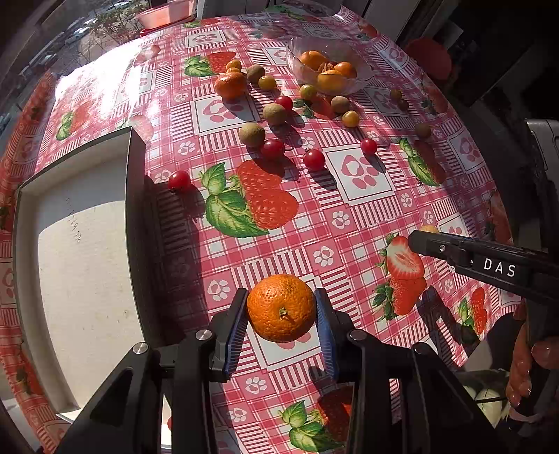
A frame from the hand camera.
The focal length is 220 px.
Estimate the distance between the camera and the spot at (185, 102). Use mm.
213mm.
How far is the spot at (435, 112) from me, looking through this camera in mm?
262mm.
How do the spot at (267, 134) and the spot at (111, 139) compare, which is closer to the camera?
The spot at (111, 139).
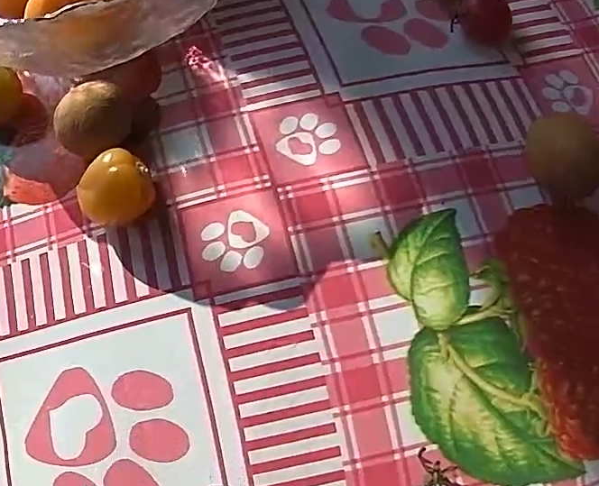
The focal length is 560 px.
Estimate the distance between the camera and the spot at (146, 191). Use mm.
152mm.
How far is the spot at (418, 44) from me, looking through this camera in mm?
185mm.
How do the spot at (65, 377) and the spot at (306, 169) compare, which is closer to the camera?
The spot at (65, 377).
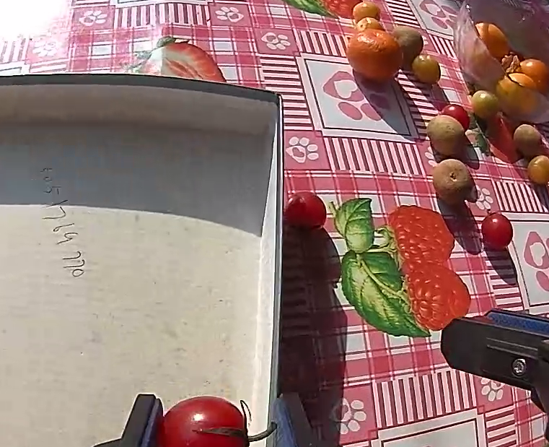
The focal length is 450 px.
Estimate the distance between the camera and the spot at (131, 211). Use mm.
200mm.
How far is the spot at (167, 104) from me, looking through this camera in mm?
209mm.
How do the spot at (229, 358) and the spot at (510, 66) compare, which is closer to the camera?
The spot at (229, 358).
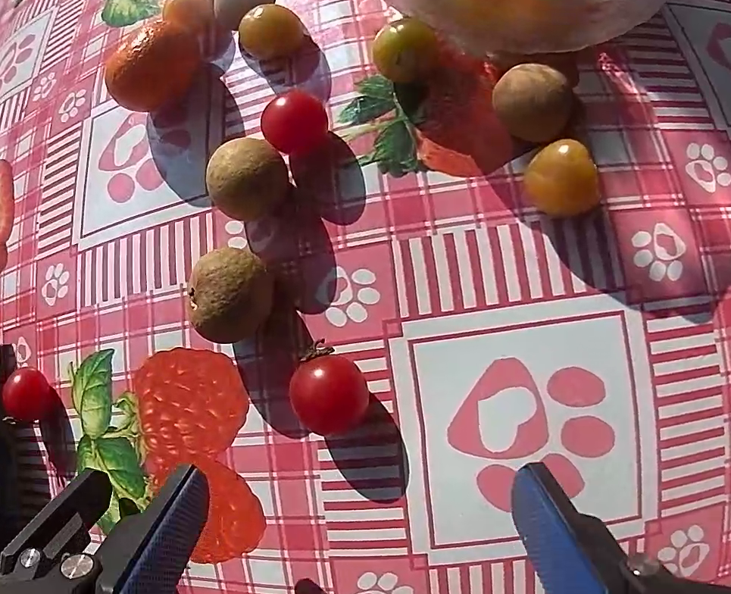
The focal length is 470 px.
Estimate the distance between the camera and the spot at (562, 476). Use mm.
117mm.
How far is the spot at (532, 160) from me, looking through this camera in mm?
122mm.
